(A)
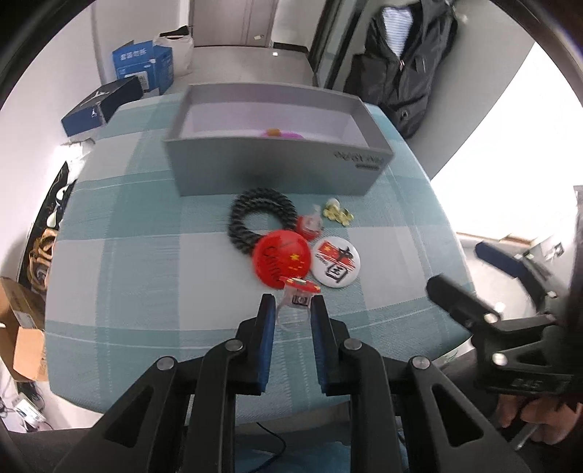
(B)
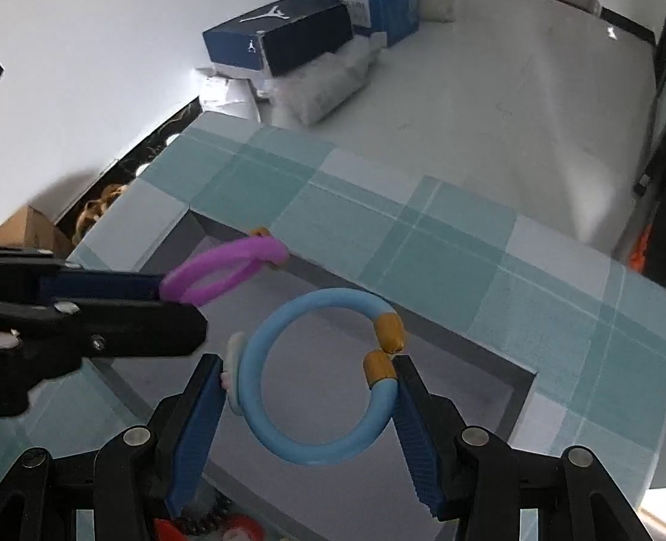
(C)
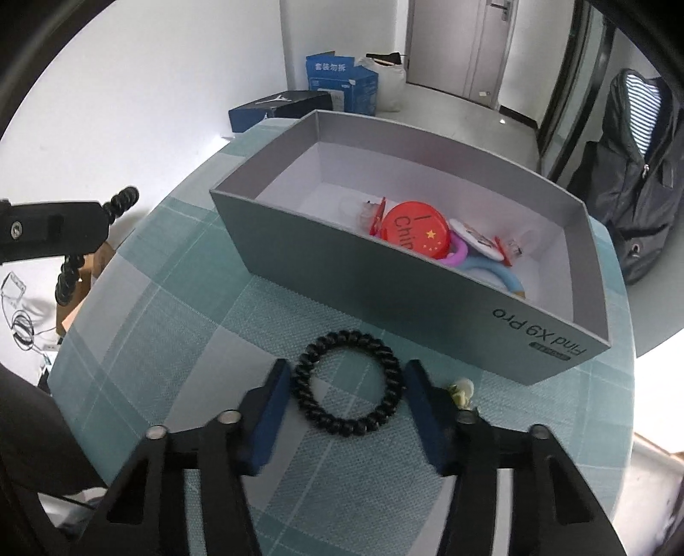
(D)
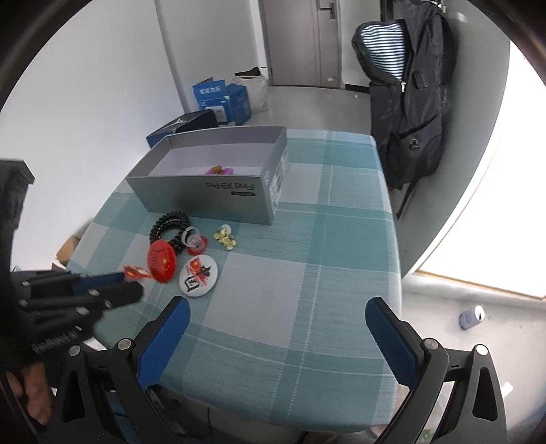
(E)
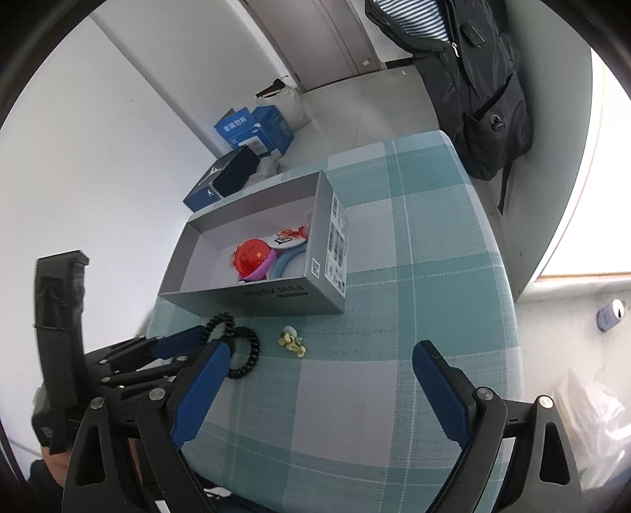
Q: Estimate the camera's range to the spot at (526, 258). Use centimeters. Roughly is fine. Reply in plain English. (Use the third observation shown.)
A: Roughly 15 cm from the viewpoint.
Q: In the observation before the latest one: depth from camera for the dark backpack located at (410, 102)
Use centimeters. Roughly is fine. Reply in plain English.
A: Roughly 29 cm.
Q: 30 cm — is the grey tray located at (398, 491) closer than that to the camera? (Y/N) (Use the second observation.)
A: Y
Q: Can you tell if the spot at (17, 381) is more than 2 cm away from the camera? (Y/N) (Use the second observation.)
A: Y
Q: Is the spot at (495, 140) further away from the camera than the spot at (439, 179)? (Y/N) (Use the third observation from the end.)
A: Y
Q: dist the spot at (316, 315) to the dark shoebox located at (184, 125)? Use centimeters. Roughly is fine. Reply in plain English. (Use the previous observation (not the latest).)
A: About 106 cm apart.
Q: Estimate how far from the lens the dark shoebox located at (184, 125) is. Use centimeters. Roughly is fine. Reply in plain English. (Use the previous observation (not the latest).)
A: Looks like 86 cm.
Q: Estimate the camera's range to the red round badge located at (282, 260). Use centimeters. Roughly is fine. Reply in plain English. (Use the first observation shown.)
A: Maybe 15 cm.
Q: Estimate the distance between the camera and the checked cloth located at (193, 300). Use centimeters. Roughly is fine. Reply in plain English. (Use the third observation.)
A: Its depth is about 14 cm.
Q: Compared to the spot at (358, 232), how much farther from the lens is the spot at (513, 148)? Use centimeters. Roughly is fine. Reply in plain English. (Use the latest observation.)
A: The spot at (513, 148) is 6 cm farther back.
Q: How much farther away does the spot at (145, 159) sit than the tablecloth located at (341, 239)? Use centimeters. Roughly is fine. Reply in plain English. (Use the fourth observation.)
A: About 3 cm further away.
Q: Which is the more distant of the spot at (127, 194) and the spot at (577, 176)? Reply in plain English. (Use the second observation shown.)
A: That's the spot at (577, 176).
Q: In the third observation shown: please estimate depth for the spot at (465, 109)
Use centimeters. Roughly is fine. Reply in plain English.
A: About 141 cm from the camera.
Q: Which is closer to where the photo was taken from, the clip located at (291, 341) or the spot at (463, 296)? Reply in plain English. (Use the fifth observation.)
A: Should be the spot at (463, 296).
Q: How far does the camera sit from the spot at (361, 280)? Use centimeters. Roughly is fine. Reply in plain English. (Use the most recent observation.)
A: About 19 cm from the camera.
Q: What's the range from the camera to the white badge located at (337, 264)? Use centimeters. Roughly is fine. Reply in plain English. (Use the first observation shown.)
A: 17 cm.
